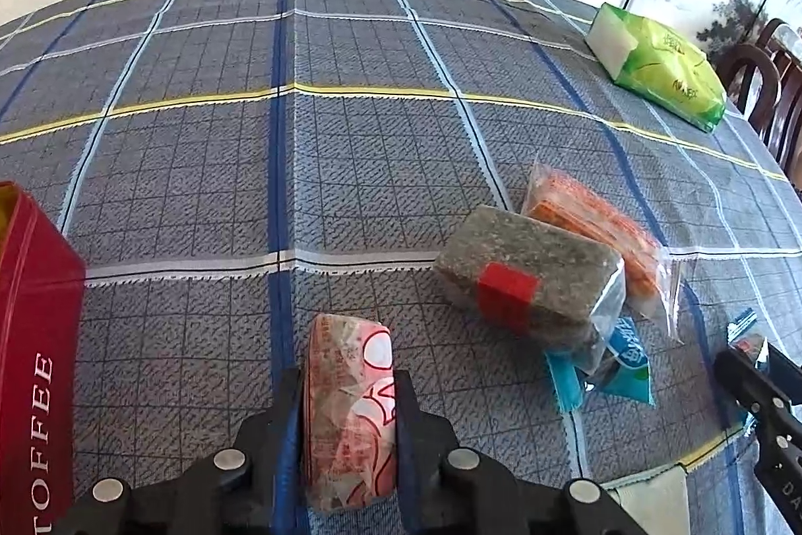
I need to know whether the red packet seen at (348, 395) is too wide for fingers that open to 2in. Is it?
No.
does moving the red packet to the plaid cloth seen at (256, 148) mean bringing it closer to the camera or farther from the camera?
Farther.
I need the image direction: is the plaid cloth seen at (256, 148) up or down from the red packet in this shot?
Up.
